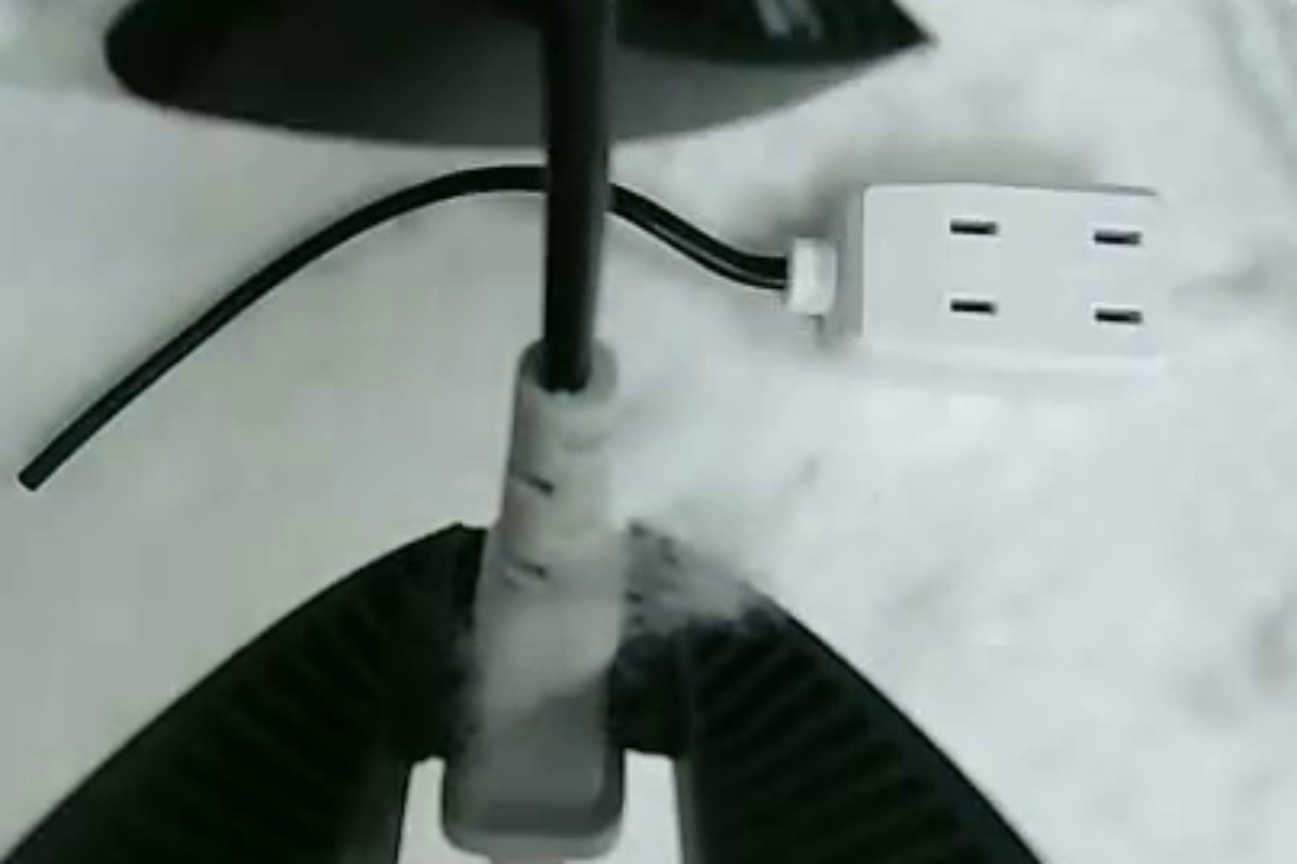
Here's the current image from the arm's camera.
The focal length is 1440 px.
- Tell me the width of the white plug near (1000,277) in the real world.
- 2.7 cm
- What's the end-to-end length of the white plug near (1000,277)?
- 5.4 cm
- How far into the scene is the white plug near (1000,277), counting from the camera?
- 21.2 cm
